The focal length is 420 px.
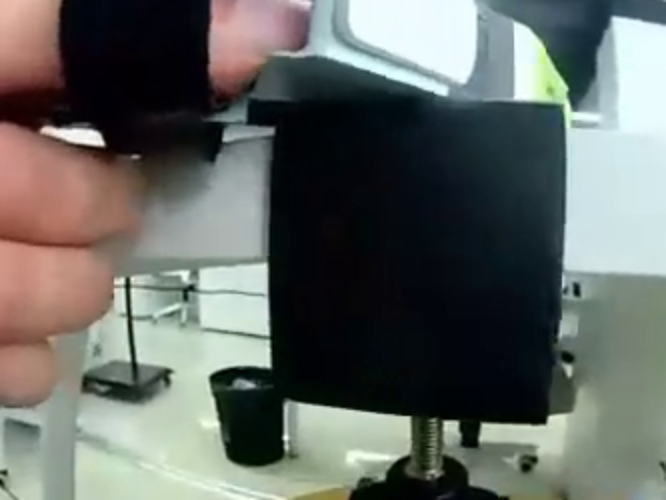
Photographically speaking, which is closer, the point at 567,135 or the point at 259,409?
the point at 567,135

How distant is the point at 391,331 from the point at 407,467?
1.70 inches

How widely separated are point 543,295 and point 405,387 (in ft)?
0.087

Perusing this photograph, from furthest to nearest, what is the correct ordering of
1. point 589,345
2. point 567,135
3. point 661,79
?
point 661,79
point 589,345
point 567,135

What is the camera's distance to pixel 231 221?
0.080 metres

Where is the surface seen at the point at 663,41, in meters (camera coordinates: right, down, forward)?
(2.426, -1.776, 2.265)

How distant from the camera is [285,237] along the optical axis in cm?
7.3

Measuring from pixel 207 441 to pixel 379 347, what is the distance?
1715 millimetres

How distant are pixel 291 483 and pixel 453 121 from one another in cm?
140.0

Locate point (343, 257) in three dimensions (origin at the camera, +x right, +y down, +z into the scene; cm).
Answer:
(0.2, 0.1, 6.9)

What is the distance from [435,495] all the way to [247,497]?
4.278 feet

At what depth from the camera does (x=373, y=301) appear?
2.64 inches

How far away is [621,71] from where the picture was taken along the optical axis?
94.36 inches

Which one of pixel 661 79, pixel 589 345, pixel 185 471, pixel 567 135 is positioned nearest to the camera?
pixel 567 135

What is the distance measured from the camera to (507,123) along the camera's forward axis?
0.195ft

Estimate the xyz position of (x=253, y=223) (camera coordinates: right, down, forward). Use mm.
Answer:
(-15, -5, 78)

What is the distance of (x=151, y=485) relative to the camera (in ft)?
3.781

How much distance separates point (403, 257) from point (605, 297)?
95.4 centimetres

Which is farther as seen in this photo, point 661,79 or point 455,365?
point 661,79

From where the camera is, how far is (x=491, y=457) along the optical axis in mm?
1173

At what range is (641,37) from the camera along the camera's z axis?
2.331 m

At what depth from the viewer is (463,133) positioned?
0.062m

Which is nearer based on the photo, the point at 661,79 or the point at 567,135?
the point at 567,135
